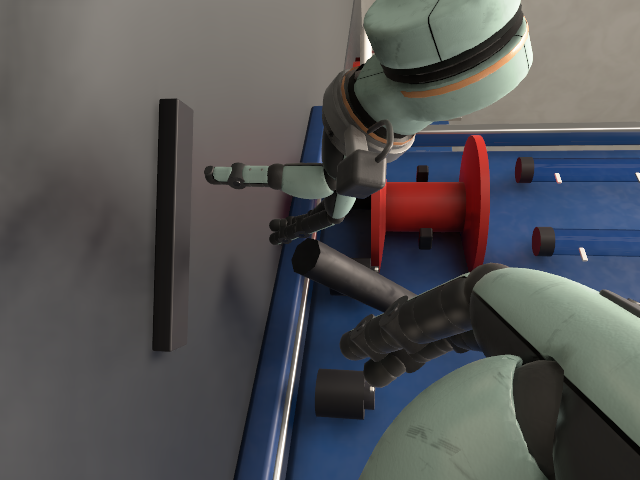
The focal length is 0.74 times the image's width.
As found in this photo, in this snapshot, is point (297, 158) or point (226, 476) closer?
point (226, 476)

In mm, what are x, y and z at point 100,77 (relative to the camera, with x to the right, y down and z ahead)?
(-153, -113, 332)

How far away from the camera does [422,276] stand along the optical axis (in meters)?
0.912

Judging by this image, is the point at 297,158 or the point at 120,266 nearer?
the point at 120,266

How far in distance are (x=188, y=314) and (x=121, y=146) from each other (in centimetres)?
19.5

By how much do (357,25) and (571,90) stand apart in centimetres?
302.9

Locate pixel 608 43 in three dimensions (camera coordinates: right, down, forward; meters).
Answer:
(3.051, -2.078, 5.031)

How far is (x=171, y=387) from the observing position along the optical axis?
1.478ft

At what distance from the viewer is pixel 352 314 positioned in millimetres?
871

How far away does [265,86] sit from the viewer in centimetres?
76.8

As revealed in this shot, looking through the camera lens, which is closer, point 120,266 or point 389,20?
point 389,20

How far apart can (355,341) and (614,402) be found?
111mm

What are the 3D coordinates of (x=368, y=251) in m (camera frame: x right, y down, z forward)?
(0.098, 0.023, 0.966)

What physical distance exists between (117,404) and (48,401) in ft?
0.261

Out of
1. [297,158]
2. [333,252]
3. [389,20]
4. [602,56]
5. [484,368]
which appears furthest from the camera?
[602,56]

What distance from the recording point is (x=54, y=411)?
0.292 metres

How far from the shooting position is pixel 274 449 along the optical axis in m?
0.660

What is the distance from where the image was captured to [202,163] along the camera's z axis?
51.5cm

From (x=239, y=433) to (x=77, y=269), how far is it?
0.436 m

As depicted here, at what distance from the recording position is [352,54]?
344.8 cm

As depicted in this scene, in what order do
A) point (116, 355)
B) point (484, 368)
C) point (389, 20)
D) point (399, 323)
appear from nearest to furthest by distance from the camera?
point (484, 368)
point (399, 323)
point (389, 20)
point (116, 355)

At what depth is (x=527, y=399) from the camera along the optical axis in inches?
2.77

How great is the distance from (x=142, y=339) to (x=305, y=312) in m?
0.457
